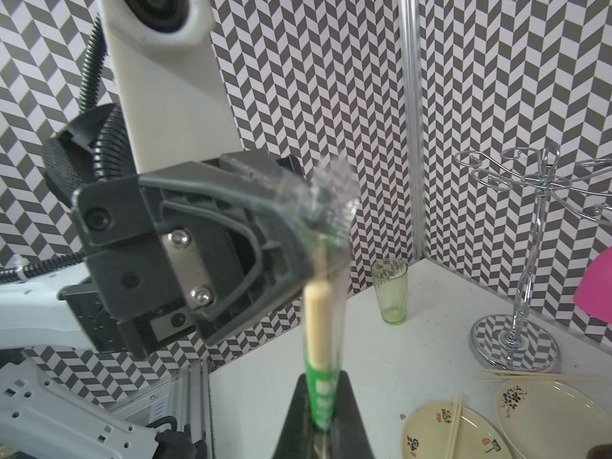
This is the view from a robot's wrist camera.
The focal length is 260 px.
1. Is the spot at pixel (424, 291) in front of the spot at pixel (556, 354), as seen from the camera? True or false?
false
2. Not the pixel distance, the real one: how far is the spot at pixel (556, 354) from the spot at pixel (325, 113)?
651 millimeters
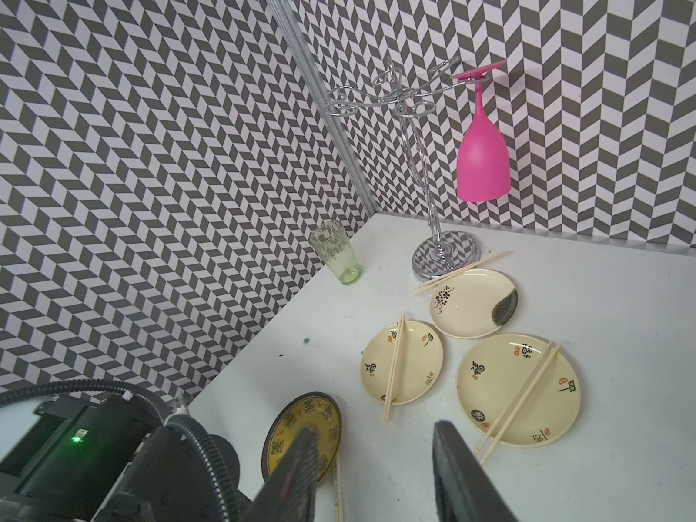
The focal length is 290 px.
3. Is the spot at pixel (335, 130) in front of the spot at pixel (542, 161), as seen from the camera? True or false?
false
4. Not the pixel distance, the real one: how far is the spot at pixel (542, 161) from the spot at pixel (110, 262)?
820 millimeters
